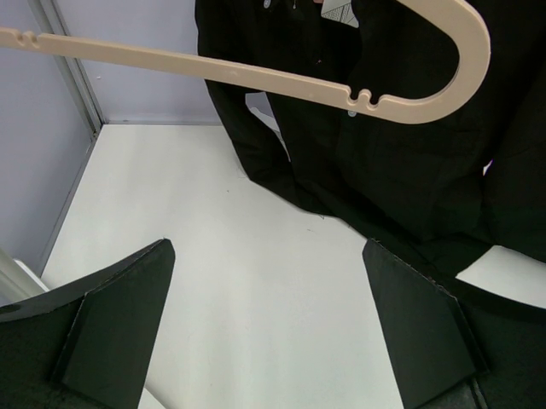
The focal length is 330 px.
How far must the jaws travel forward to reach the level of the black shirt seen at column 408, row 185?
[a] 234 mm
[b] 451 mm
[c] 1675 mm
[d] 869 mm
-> a
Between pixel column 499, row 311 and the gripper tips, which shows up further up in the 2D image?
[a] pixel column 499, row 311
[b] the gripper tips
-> b
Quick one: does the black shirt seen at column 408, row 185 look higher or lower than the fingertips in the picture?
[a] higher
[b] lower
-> a
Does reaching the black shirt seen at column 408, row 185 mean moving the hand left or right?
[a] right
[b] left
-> a
